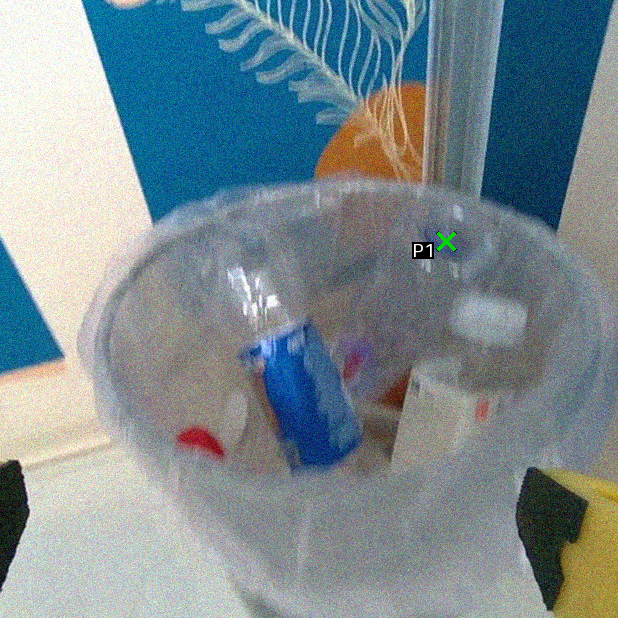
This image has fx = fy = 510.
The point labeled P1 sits 0.35 m from the camera.
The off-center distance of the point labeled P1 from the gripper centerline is 0.12 m to the right.
